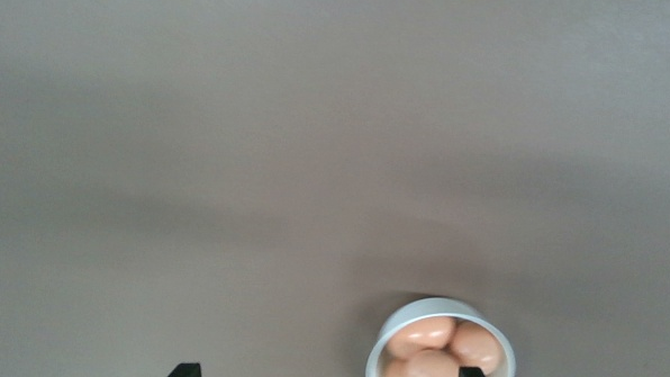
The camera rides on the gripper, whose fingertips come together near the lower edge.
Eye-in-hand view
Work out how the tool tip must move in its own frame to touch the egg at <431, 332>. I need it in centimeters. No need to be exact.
Go 7cm right, 5cm down and 18cm forward.
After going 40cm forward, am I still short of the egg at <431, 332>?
no
